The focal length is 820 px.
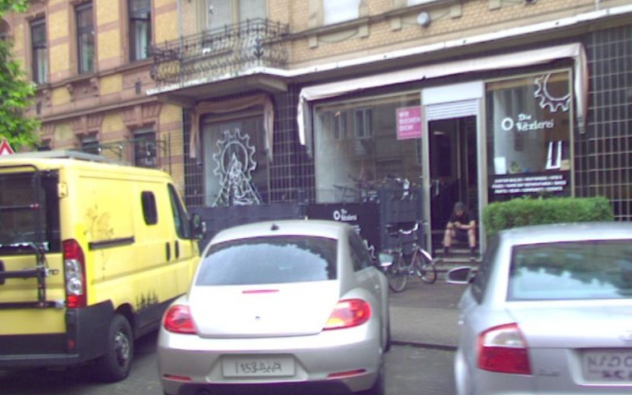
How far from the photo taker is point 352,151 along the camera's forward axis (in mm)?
18590

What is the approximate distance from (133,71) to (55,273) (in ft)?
49.2

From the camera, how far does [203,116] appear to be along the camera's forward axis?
19.3 metres

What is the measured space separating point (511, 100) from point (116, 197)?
31.3 ft

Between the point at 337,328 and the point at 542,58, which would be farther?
the point at 542,58

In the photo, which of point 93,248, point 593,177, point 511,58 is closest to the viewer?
point 93,248

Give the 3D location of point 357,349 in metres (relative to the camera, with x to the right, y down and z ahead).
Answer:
(0.29, 1.07, 5.90)

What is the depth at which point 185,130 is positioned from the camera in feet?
65.4

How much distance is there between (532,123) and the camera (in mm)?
16324

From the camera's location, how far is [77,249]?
711cm

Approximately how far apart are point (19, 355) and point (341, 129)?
1198cm

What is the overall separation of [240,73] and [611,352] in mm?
14280

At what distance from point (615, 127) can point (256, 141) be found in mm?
10410

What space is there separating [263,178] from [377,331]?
15.9 metres

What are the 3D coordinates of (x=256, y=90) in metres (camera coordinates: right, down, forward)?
(-1.30, -2.22, 17.66)

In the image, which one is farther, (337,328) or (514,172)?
(514,172)

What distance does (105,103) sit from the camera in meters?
22.2

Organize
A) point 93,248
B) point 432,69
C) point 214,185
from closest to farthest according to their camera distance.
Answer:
point 93,248 → point 432,69 → point 214,185

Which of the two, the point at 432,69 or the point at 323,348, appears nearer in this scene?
the point at 323,348

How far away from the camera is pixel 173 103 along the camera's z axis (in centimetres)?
1929

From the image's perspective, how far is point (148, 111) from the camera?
21084 millimetres

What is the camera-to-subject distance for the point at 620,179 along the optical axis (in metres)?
13.3

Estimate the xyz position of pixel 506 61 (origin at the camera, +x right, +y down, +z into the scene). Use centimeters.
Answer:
(333, -231, 1466)
